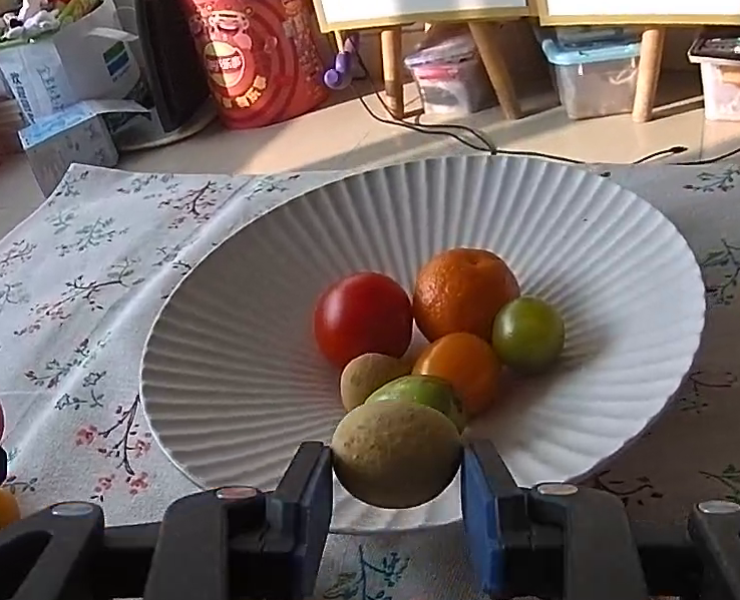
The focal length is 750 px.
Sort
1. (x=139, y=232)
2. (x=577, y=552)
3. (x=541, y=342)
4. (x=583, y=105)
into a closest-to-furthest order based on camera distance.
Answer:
1. (x=577, y=552)
2. (x=541, y=342)
3. (x=139, y=232)
4. (x=583, y=105)

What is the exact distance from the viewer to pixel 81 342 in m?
0.369

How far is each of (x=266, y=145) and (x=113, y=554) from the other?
1.318 meters

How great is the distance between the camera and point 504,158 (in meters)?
0.331

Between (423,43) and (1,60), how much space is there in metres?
0.966

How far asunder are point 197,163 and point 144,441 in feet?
3.711

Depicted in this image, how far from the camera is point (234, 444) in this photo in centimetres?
24.2

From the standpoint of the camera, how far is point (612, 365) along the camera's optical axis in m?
0.239

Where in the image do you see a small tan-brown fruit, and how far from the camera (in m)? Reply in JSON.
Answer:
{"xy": [394, 453], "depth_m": 0.137}

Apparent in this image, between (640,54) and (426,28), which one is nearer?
(640,54)

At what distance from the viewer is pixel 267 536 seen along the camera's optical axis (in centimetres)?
10.1

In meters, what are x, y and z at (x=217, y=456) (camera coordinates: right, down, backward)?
(-0.049, 0.050, -0.233)

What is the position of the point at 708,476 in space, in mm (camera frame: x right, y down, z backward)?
(108, 57, -218)

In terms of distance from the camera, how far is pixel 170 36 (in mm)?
1356

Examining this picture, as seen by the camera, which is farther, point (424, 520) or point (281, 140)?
point (281, 140)

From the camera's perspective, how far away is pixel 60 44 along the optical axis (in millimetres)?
1432

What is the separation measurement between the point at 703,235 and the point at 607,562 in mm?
276

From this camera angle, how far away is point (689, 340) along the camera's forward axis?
0.719 feet
